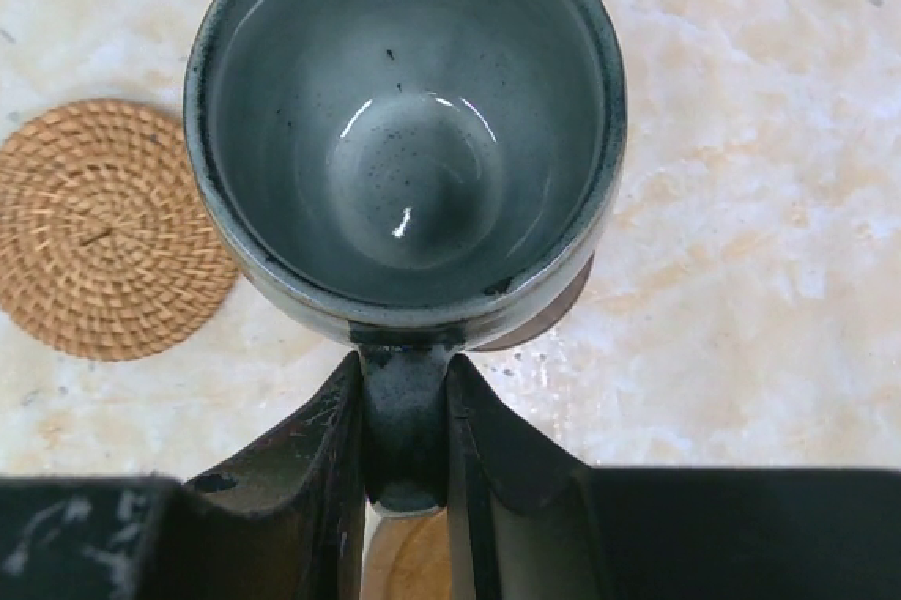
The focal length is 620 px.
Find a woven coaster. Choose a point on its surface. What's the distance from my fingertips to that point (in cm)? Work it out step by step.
Where the fingertips would meet: at (411, 372), depth ≈ 14.9 cm
Woven coaster: at (96, 244), depth ≈ 23.2 cm
Ahead = object depth − fingertip depth = 23.2 − 14.9 = 8.3 cm
Right of the fingertips ≈ -12.1 cm
Down from the fingertips ≈ -3.7 cm
Distance = √(ahead² + right² + down²) = √(8.3² + (-12.1)² + (-3.7)²) = 15.1 cm
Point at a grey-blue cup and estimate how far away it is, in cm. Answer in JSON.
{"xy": [407, 85], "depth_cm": 13.9}
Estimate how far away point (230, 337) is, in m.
0.240
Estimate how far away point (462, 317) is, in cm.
11.4
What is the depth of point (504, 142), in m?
0.142
